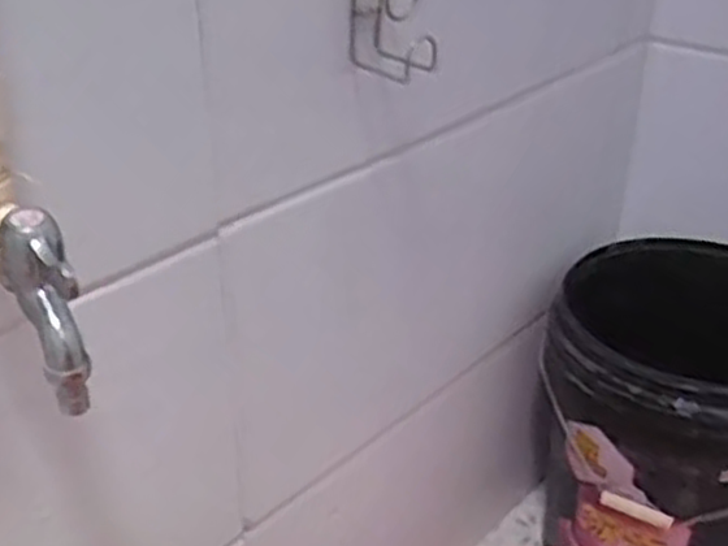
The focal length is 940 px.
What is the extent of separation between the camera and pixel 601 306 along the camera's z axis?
1142 mm

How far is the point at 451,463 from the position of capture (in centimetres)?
120.4

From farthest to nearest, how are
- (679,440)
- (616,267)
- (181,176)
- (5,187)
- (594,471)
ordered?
(616,267) > (594,471) > (679,440) > (181,176) > (5,187)

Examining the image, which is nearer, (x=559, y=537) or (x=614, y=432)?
(x=614, y=432)

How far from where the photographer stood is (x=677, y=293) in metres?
1.128

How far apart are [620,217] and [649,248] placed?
4.57 inches

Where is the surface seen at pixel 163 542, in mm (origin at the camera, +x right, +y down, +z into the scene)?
(-167, 224, 769)

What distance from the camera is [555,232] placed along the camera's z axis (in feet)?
4.202

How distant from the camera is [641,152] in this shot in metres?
1.212

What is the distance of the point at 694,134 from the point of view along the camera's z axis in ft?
3.857

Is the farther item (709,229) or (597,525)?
(709,229)

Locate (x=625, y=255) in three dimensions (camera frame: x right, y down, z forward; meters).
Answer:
(0.320, -0.021, 1.160)

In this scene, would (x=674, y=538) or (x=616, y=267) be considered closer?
(x=674, y=538)

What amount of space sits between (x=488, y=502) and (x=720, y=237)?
0.458 m

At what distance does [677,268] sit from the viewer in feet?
3.735

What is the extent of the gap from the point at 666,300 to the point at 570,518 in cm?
28.2

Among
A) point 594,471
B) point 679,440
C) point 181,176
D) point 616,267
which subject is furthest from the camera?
point 616,267

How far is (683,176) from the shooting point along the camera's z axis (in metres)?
1.205

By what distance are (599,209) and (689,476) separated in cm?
41.3

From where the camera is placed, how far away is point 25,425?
594 millimetres

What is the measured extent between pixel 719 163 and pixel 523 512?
52.8 cm

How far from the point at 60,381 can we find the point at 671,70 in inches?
36.02

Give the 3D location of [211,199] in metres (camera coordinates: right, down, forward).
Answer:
(-0.121, -0.058, 0.743)
